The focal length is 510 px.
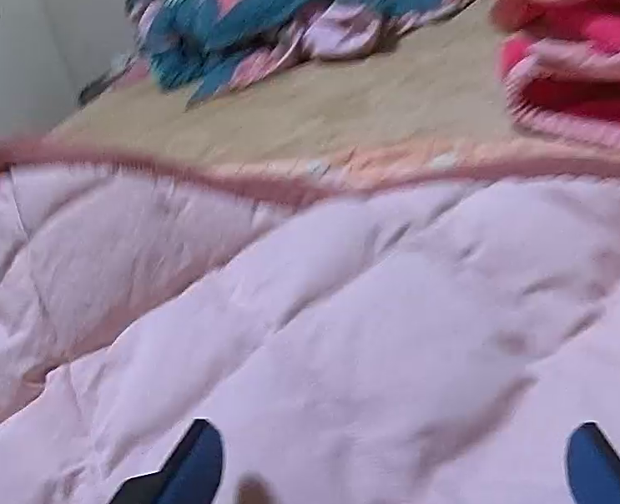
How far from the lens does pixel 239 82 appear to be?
1.001 meters

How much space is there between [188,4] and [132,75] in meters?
0.613

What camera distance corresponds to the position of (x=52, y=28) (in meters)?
2.470

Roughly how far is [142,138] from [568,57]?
2.623 feet

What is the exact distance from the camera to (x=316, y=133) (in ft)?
2.124

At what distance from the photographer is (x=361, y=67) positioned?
87.5cm

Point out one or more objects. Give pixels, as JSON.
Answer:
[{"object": "large pale pink quilted jacket", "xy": [399, 350]}, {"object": "dusty-rose ribbed hem", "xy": [199, 178]}]

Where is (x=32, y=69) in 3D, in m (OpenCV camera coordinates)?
(-1.546, -1.002, 2.379)

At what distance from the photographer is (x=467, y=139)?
512mm

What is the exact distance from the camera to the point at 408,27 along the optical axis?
1034 millimetres

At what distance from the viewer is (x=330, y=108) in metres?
0.722

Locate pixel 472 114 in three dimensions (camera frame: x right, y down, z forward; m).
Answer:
(0.186, -0.164, 0.566)

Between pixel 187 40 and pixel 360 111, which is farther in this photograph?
pixel 187 40

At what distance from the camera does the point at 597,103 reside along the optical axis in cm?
45.7

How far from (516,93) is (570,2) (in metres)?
0.134

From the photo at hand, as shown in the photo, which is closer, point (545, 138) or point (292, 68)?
point (545, 138)

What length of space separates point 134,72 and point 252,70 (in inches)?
38.12

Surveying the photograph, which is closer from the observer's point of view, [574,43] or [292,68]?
[574,43]
